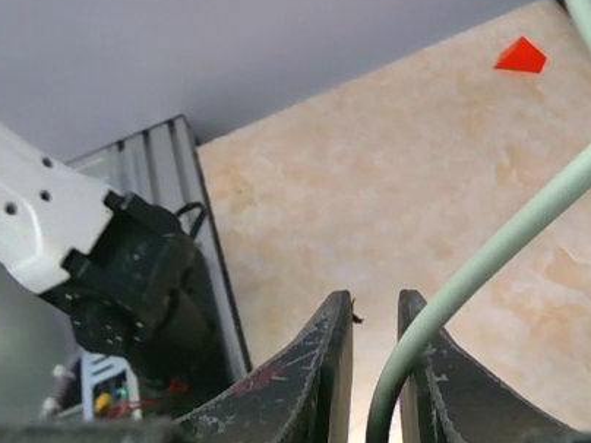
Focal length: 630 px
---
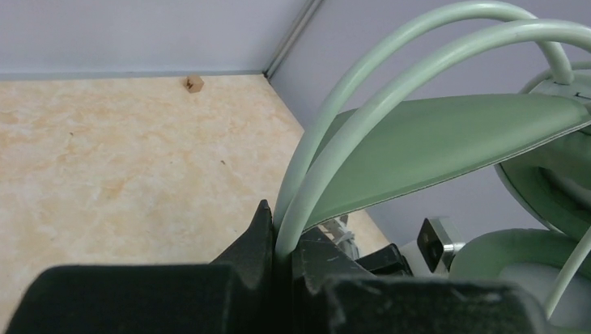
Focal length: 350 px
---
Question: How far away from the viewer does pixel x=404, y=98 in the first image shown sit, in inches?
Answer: 24.9 inches

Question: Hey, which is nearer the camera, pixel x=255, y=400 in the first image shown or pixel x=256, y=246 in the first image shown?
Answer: pixel x=255, y=400 in the first image shown

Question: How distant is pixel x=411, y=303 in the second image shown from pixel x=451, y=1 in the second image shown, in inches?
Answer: 33.5 inches

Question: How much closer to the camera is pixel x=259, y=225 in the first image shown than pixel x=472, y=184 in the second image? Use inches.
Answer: 8.0 inches

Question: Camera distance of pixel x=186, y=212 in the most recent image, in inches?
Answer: 24.2 inches

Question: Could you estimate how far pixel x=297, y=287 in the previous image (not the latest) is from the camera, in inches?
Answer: 20.7 inches

